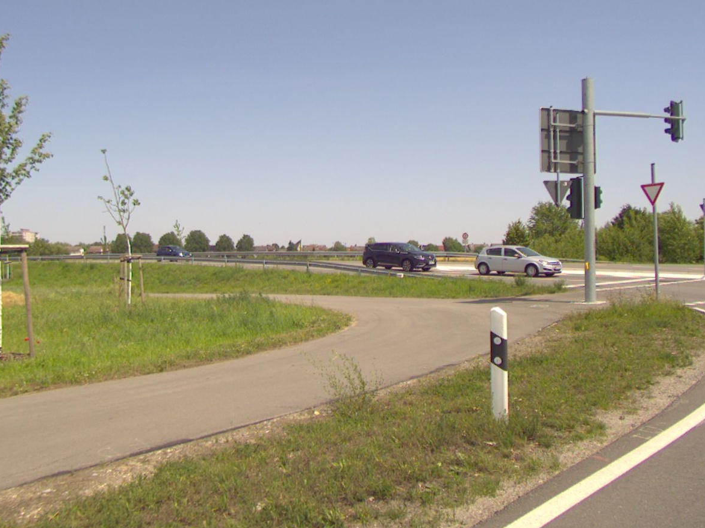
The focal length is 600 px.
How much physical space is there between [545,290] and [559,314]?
20.2 ft

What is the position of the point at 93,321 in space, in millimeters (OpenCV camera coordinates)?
(-6429, 1380, 14107)

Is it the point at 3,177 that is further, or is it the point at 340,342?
the point at 340,342

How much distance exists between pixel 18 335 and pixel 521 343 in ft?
34.2

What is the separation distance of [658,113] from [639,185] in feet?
21.3

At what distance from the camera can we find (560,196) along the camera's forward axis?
58.2 feet

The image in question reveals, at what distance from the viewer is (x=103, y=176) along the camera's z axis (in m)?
18.4

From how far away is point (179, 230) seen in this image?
6961 centimetres

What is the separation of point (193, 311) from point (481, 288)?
39.1 ft

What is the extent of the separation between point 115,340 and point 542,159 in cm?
1247

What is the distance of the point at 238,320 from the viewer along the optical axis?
1328 cm

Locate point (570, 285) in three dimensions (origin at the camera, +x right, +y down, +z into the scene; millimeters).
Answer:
(7785, 730, 23209)

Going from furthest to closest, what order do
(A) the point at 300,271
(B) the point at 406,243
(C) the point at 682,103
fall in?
(B) the point at 406,243
(A) the point at 300,271
(C) the point at 682,103

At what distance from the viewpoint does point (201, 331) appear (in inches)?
486

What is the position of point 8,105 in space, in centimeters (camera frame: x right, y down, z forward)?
(-550, -244, 883)

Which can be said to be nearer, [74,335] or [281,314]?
[74,335]

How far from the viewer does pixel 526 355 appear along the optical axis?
32.0 ft

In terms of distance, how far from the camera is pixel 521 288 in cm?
2196

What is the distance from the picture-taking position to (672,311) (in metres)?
13.9

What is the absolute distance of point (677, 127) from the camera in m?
21.9

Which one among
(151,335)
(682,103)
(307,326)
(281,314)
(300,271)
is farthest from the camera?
(300,271)

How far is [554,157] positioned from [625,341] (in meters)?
8.51

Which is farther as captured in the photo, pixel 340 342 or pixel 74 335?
pixel 74 335
